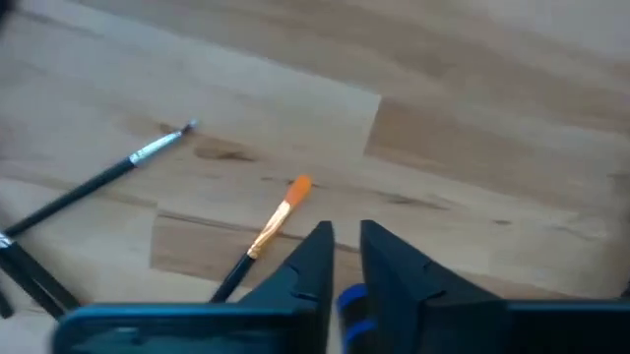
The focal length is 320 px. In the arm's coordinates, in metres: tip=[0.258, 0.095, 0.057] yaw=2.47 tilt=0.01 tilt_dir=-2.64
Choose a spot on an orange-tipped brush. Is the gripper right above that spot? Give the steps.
Orange-tipped brush: pixel (298, 191)
Where the gripper would land: (340, 167)
Error right in the image ≈ -0.022 m
Error up in the image ≈ -0.014 m
Image right, in the arm's axes = (cos(yaw), sin(yaw)) = (cos(2.47), sin(2.47)) = (-0.783, 0.622)
Image up, in the arm's axes = (-sin(yaw), cos(yaw)) = (-0.622, -0.783)
Move = error right × image right + error up × image up = -0.022 × (-0.783, 0.622) + (-0.014) × (-0.622, -0.783) = (0.026, -0.003) m
New position = tip + move = (0.258, 0.095) + (0.026, -0.003) = (0.284, 0.092) m
Length of the move = √(0.026² + (-0.003)²) = 0.026 m
Lined up (within 0.02 m)? 0.026 ≥ 0.02, so no
